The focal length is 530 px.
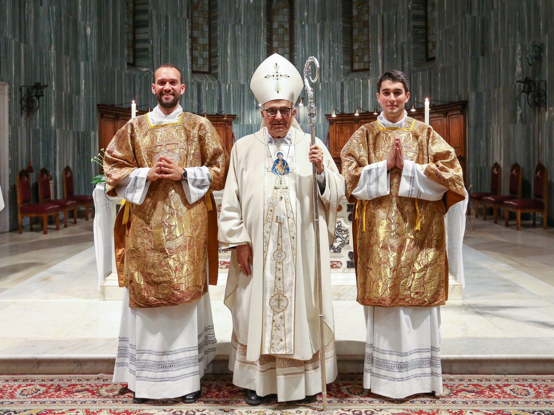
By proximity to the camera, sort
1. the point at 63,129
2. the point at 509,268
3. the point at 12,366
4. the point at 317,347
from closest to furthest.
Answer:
1. the point at 317,347
2. the point at 12,366
3. the point at 509,268
4. the point at 63,129

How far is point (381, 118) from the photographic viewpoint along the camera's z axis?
3017mm

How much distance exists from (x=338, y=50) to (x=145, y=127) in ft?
36.9

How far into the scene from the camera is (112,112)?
38.8ft

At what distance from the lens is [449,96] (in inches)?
468

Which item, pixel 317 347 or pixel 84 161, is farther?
pixel 84 161

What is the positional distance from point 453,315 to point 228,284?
216 centimetres

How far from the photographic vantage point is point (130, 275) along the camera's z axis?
290 cm

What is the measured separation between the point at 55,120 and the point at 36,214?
2448 millimetres

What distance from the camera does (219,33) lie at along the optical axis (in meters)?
13.5

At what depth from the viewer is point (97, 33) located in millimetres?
11757

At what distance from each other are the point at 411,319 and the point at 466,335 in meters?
1.07

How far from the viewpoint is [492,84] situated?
10.9m

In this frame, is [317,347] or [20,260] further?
[20,260]

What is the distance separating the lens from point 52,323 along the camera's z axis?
4122mm

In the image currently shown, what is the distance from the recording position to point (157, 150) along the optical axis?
2.95 metres

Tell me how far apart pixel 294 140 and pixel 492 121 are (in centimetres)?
924

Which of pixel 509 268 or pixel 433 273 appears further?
pixel 509 268

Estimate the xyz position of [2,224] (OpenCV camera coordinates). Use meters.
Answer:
(-4.84, 0.31, 9.28)

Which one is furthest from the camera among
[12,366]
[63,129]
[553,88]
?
[63,129]

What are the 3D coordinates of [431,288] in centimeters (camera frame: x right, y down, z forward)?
(85, 45, 289)

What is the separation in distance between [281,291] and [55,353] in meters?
1.64

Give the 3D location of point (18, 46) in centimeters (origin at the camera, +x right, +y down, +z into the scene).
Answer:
(-477, -298, 969)
